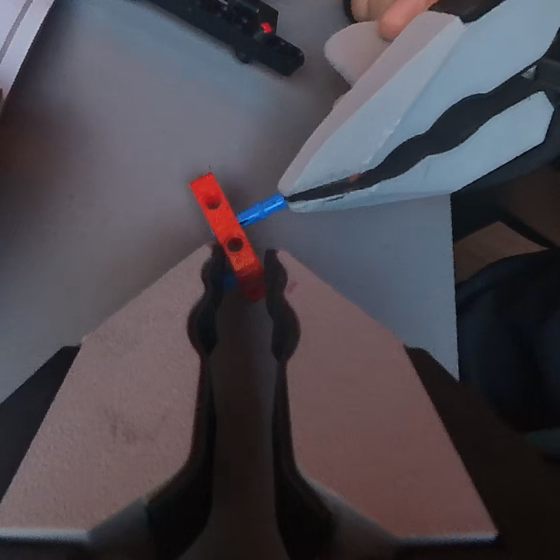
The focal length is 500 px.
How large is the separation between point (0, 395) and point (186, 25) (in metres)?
0.141

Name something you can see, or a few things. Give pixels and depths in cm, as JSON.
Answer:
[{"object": "blue pin", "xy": [259, 212], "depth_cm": 15.5}, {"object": "grey table", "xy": [102, 122], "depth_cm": 15.2}, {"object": "small red beam", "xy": [225, 228], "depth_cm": 14.9}]

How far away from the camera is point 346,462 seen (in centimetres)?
7.3

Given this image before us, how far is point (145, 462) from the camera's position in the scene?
71 mm

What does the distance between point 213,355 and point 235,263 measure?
0.029 metres

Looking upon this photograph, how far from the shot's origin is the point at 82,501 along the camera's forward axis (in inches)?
2.56

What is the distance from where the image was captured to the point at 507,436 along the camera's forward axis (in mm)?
79

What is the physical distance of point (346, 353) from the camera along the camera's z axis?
0.094 meters

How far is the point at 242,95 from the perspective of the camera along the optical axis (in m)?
0.190

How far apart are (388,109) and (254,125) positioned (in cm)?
6.1

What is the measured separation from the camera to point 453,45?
14.0 centimetres

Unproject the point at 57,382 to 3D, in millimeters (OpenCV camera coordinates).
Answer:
(-39, 18, 84)

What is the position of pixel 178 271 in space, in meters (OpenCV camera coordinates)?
(-0.024, -0.002, 0.116)

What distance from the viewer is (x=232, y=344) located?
15.7 centimetres
